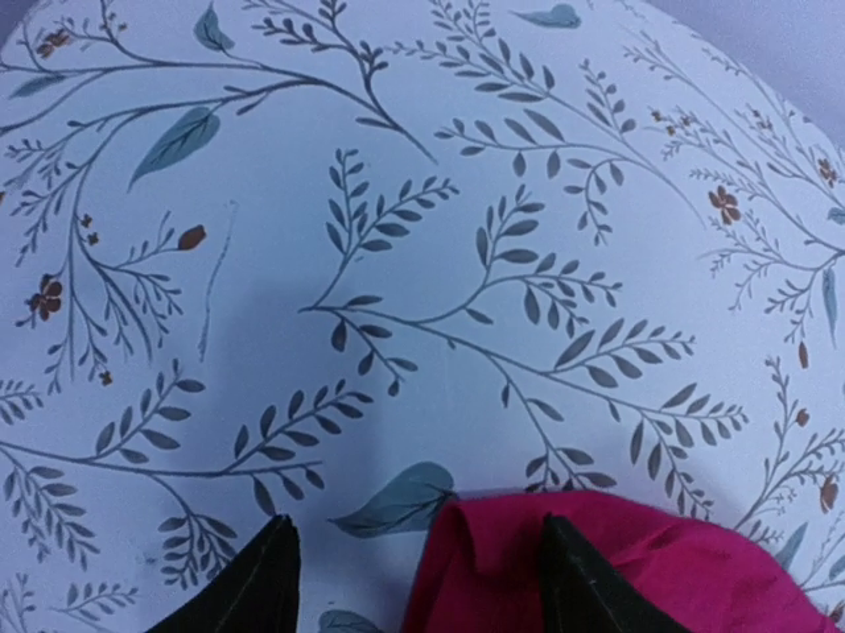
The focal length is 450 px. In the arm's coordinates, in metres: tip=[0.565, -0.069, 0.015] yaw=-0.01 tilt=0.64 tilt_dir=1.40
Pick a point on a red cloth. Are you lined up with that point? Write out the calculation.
Red cloth: pixel (696, 570)
Going straight down, the gripper lands at: (415, 526)
Offset right in the image ~ 0.089 m
Offset up in the image ~ -0.027 m
Image right, in the arm's axes = (cos(yaw), sin(yaw)) = (cos(-0.01), sin(-0.01)) = (1.000, -0.010)
Image up, in the arm's axes = (-sin(yaw), cos(yaw)) = (0.010, 1.000)
Move = offset right * image right + offset up * image up = 0.089 * (1.000, -0.010) + (-0.027) * (0.010, 1.000) = (0.089, -0.028) m
Goal = tip + move = (0.565, -0.069) + (0.089, -0.028) = (0.654, -0.097) m
Distance to move = sqrt(0.089**2 + (-0.028)**2) = 0.093 m
Lined up (within 0.02 m)? 0.093 >= 0.02, so no
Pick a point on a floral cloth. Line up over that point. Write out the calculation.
Floral cloth: pixel (353, 264)
Going straight down, the gripper lands at: (415, 526)
Offset right in the image ~ -0.016 m
Offset up in the image ~ 0.066 m
Image right, in the arm's axes = (cos(yaw), sin(yaw)) = (cos(-0.01), sin(-0.01)) = (1.000, -0.010)
Image up, in the arm's axes = (-sin(yaw), cos(yaw)) = (0.010, 1.000)
Move = offset right * image right + offset up * image up = -0.016 * (1.000, -0.010) + 0.066 * (0.010, 1.000) = (-0.015, 0.066) m
Goal = tip + move = (0.565, -0.069) + (-0.015, 0.066) = (0.550, -0.003) m
Distance to move = sqrt((-0.015)**2 + 0.066**2) = 0.068 m
Lined up before moving (within 0.02 m)? 0.068 >= 0.02, so no
